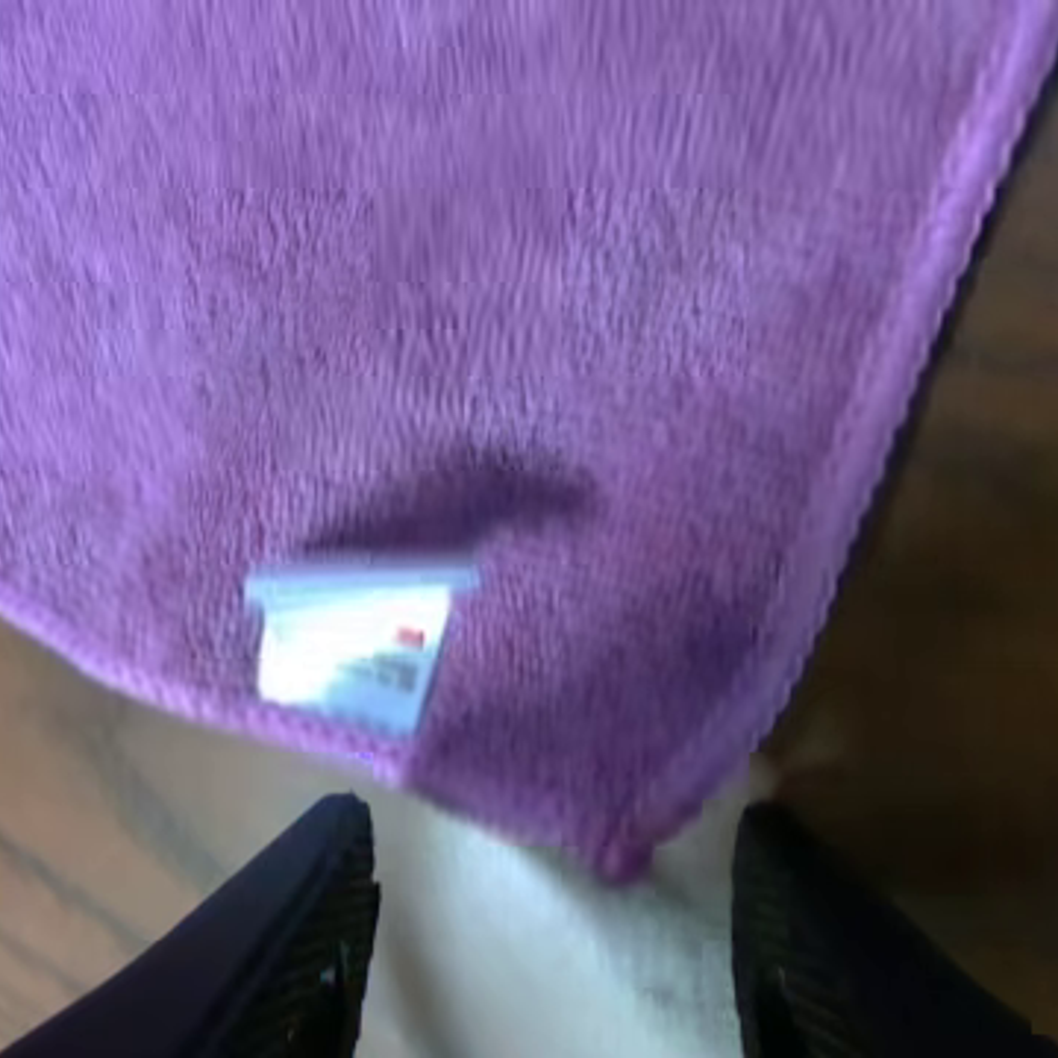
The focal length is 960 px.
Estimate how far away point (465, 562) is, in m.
0.10
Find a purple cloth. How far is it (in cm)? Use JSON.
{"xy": [145, 295], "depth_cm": 11.2}
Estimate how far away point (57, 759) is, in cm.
13.6
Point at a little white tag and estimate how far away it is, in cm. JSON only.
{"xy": [357, 615], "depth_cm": 10.2}
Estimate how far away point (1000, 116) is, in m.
0.08
